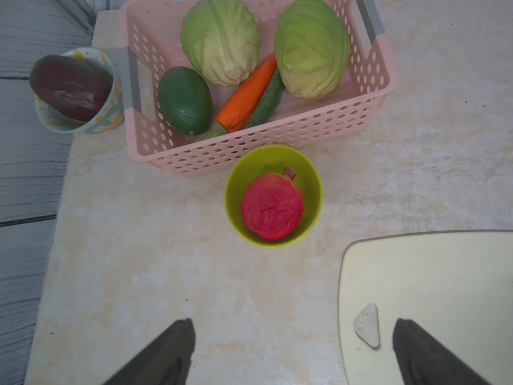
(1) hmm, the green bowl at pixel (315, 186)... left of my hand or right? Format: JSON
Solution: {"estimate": "right"}
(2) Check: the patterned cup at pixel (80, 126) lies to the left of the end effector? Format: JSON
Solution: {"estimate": true}
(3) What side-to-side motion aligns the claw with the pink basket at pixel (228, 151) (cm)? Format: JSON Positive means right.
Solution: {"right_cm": -6.8}
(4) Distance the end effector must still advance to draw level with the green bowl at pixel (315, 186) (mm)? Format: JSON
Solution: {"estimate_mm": 158}
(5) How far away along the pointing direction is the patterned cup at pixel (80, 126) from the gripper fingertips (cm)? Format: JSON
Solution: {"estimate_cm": 24.6}
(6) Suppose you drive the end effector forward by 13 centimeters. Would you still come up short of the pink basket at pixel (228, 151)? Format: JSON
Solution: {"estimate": true}
